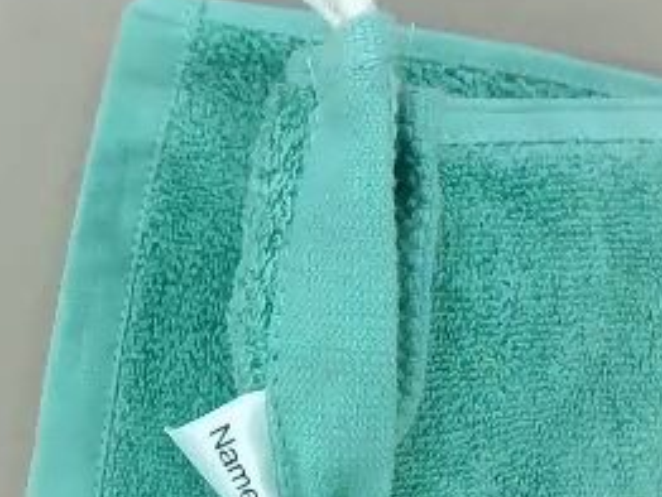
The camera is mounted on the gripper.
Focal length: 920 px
Operator: How far back from the lens is the spot at 226,64? Use a full sentence.
Robot: The camera is separated from the spot at 226,64 by 0.222 m.
Operator: Measure how far the spot at 569,117 and the spot at 160,409 are from each other. Use a full sentence.
Robot: Between the spot at 569,117 and the spot at 160,409, the distance is 0.123 m.
Operator: At what distance from the camera does the spot at 51,200 appear? Use a full sentence.
Robot: Relative to the camera, the spot at 51,200 sits at a depth of 0.230 m.
Operator: What's the depth to the spot at 405,29? Use a full sentence.
Robot: The depth of the spot at 405,29 is 0.223 m.
Operator: What is the distance between the camera and the spot at 506,462? Use a full sentence.
Robot: From the look of it, the spot at 506,462 is 0.201 m from the camera.
Operator: Give me the direct distance from the spot at 405,29 to the spot at 226,64. Use a full sentence.
Robot: The 3D distance between the spot at 405,29 and the spot at 226,64 comes to 0.045 m.
